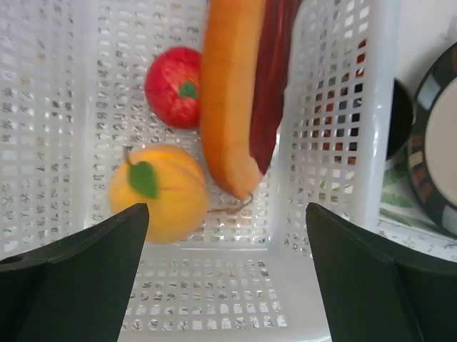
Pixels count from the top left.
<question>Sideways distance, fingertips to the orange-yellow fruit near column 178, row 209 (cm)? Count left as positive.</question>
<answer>3.5</answer>
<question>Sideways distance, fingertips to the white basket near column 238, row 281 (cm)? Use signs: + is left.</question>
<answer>-1.0</answer>
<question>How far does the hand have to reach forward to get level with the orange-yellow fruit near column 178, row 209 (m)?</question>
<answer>0.030</answer>
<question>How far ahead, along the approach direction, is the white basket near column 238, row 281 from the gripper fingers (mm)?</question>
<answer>7</answer>
